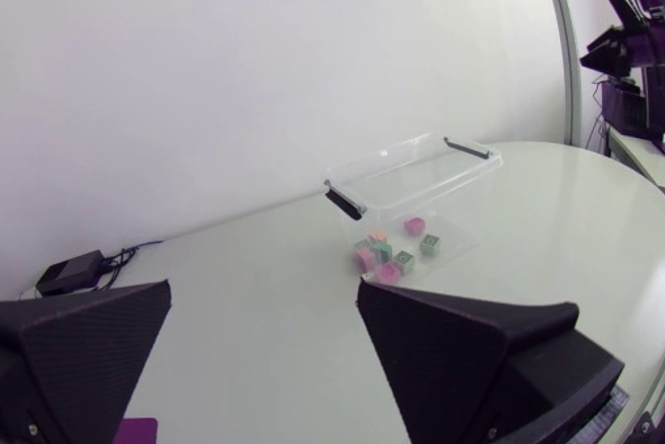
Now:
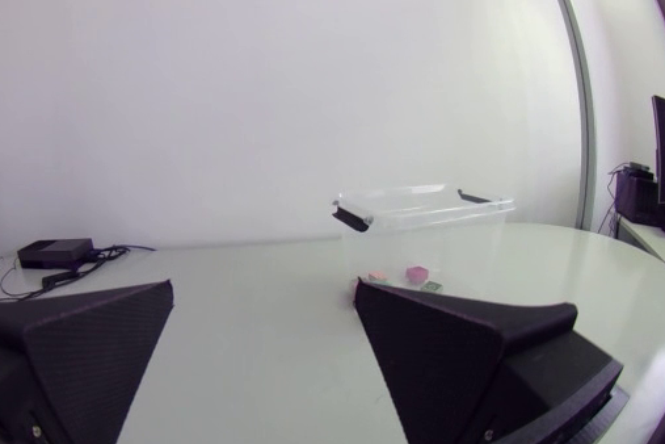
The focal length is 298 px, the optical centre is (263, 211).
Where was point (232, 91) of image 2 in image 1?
[196, 71]
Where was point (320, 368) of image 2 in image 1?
[341, 343]
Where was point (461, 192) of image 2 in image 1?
[447, 140]
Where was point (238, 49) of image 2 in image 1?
[191, 26]
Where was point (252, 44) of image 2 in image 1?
[204, 17]
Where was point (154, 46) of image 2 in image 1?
[103, 46]
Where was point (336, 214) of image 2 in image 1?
[329, 195]
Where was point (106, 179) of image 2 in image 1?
[96, 189]
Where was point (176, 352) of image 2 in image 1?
[215, 352]
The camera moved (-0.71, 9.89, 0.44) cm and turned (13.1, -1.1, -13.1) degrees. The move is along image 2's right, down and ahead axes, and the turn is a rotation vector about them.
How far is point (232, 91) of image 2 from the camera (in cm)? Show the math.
Match in image 1: (196, 71)
Lens distortion: too large to triangulate
Depth ~ 73.8 cm
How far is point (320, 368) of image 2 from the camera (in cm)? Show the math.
Match in image 1: (341, 343)
Lens distortion: too large to triangulate
Depth ~ 32.9 cm
